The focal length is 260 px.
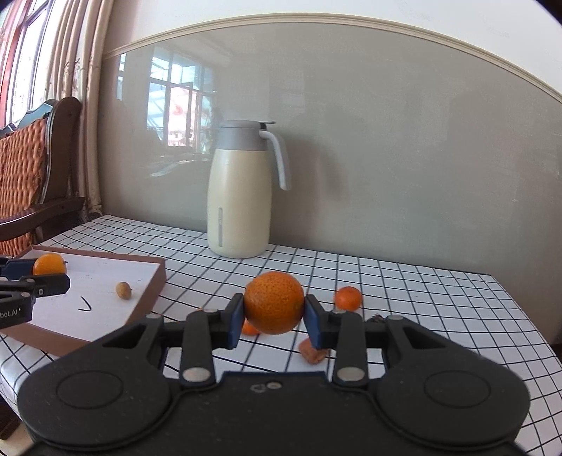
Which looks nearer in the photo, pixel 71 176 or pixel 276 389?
pixel 276 389

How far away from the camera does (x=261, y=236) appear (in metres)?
0.55

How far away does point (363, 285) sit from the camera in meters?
0.48

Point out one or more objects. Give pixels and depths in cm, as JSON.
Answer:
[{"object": "checked tablecloth", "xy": [403, 280], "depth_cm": 49.4}]

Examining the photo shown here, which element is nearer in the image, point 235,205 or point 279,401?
point 279,401

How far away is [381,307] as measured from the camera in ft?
1.33

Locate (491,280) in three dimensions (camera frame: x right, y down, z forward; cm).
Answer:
(55.1, 10.7, 49.0)

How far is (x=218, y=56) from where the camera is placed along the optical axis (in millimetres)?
542

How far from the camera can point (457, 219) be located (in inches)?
20.85

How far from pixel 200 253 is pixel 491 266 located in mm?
756

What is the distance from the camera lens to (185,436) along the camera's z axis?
37mm

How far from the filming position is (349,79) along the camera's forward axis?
1.626ft

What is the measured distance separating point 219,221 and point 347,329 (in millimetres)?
457

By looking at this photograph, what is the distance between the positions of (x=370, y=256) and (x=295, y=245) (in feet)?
0.62

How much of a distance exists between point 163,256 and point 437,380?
0.55m

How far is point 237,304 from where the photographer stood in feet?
0.38

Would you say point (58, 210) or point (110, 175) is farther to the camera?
point (110, 175)

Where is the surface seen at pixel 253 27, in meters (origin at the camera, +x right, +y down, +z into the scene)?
(-0.053, -0.530, 0.497)
